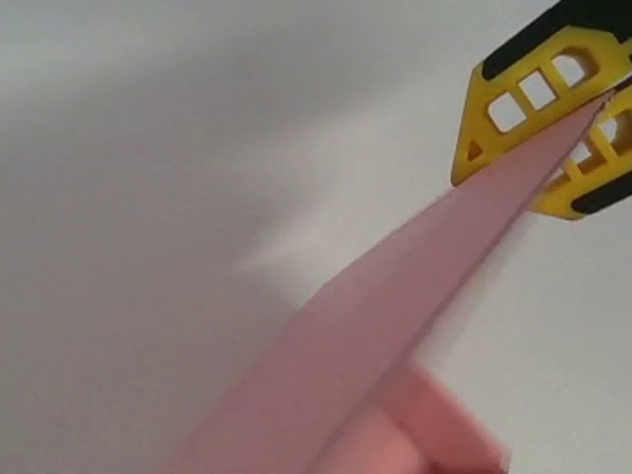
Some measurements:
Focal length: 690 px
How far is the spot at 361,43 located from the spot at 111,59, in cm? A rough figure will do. 15 centimeters
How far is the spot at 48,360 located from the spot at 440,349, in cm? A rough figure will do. 19 centimeters
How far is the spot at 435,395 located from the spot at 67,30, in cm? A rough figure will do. 24 centimeters
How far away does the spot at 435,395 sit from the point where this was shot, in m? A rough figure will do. 0.31 meters
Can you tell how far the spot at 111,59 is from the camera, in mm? 327 millimeters
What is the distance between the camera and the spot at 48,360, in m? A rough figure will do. 0.26 meters
